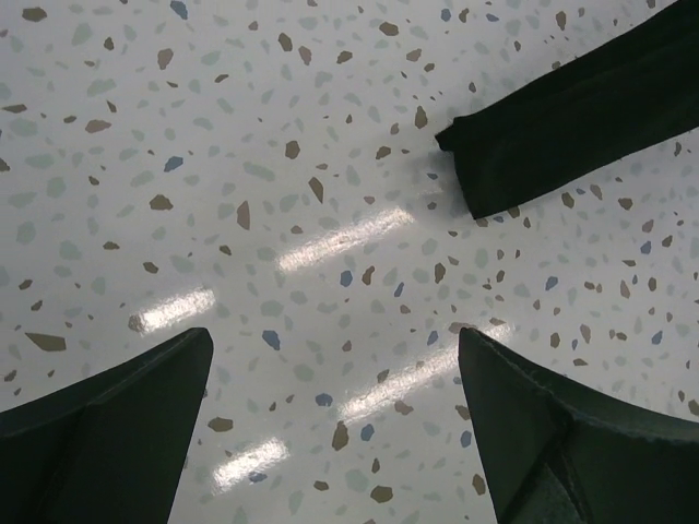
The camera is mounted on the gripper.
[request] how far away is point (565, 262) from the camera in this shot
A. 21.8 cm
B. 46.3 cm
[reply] B
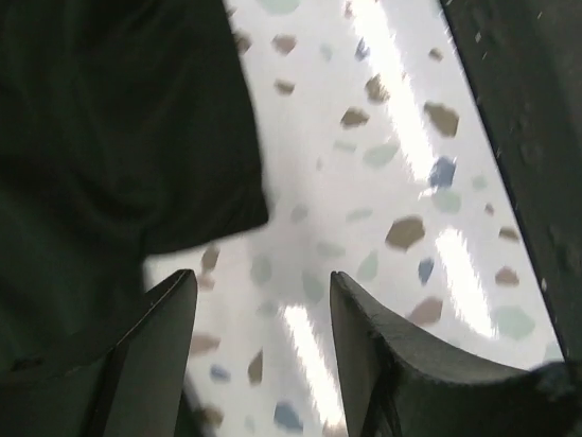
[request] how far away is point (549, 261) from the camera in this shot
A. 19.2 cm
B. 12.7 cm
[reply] A
